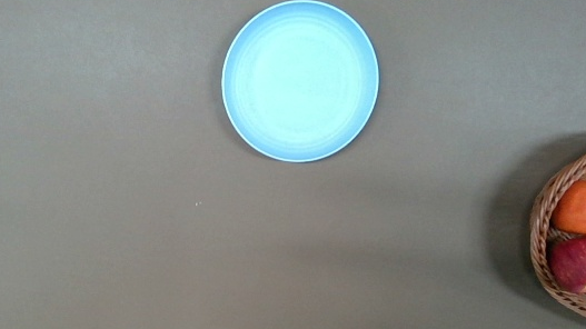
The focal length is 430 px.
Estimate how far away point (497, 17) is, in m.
0.541
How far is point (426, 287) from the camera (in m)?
0.633
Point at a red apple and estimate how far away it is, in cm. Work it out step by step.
Pixel: (576, 262)
Opposite edges: (571, 238), (571, 292)
Size in pixels = 292 - 238 = 54 px
Actual size ≈ 6.9 cm
Distance from the camera = focal length * actual size / size in pixels = 430 * 6.9 / 54 = 54.9 cm
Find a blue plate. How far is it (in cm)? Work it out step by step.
Pixel: (301, 80)
Opposite edges: (300, 0), (300, 162)
Size in pixels = 162 - 0 = 162 px
Actual size ≈ 20.1 cm
Distance from the camera = focal length * actual size / size in pixels = 430 * 20.1 / 162 = 53.4 cm
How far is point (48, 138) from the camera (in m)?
0.606
